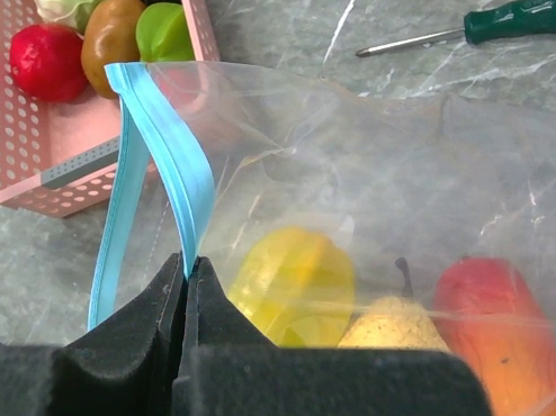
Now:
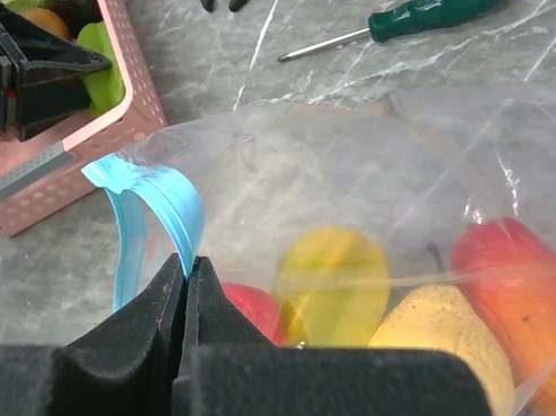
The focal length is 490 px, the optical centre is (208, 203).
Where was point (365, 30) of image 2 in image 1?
[458, 30]
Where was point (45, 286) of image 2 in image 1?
[92, 268]
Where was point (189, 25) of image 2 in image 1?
[260, 7]
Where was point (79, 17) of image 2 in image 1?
out of view
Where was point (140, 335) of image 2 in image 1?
on the gripper
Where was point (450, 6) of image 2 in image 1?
out of view
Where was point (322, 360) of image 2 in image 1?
on the gripper
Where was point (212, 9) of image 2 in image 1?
out of view
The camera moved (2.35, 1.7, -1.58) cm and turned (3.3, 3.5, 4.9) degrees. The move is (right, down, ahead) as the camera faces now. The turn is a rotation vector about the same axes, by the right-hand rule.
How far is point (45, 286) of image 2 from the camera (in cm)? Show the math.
Same point in image 1: (92, 268)
Lens distortion: small
Without the rotation = (92, 268) rotated by (-3.3, -3.5, -4.9) degrees = (66, 310)
Disparity in y = 310 - 286 = 24 px
Pixels from centre = 310 - 203 = 107 px
Depth = (focal length * move down - pixels from centre * move ahead) / disparity = (490 * 1.7 - 107 * (-1.58)) / 24 = (833 - (-169.06)) / 24 = 1002.06 / 24 = 41.8 cm
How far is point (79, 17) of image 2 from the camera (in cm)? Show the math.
Same point in image 1: out of view, so can't triangulate
Depth by eye ≈ 45.5 cm
